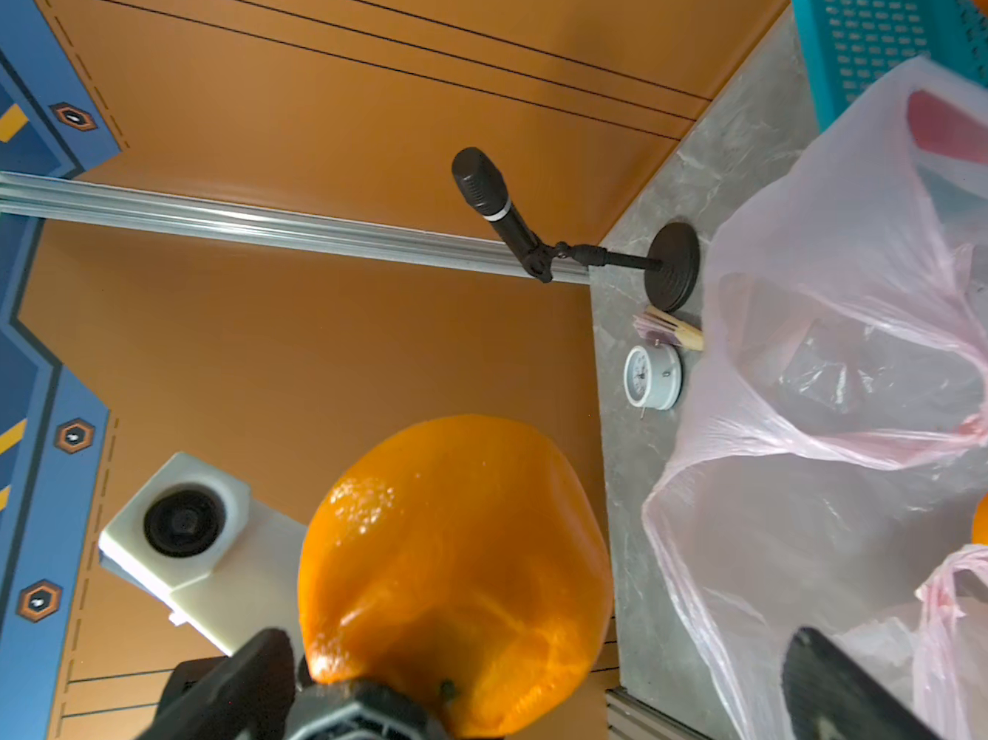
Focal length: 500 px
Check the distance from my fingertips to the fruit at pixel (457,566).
about 24mm
